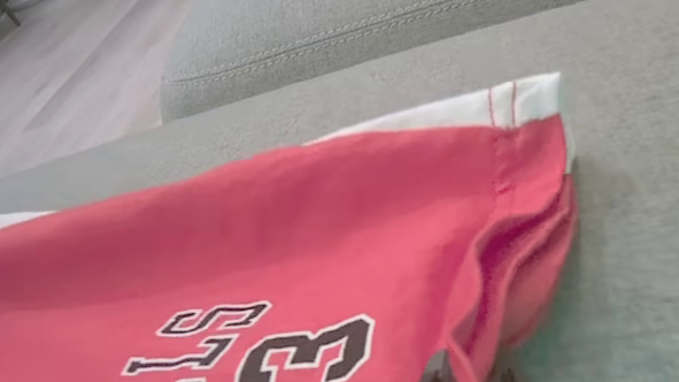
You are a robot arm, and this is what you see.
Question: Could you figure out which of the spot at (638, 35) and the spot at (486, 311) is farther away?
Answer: Probably the spot at (638, 35).

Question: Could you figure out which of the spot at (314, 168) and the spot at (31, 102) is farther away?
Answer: Probably the spot at (31, 102).

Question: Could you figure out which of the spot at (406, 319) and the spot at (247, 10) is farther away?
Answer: Probably the spot at (247, 10).

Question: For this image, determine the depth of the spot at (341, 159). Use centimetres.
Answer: I'd estimate 15.2 cm.

